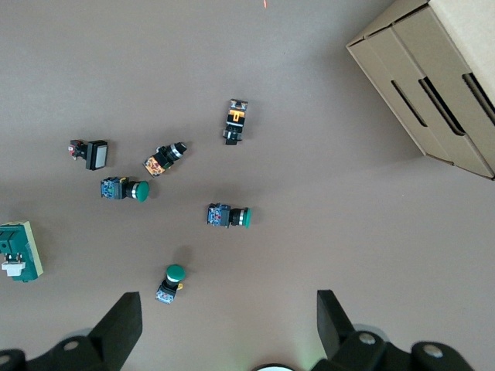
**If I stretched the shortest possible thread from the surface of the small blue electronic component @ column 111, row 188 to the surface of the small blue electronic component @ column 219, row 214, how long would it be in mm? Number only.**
114

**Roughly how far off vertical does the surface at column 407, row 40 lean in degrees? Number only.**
0

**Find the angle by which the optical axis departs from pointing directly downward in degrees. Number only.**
17

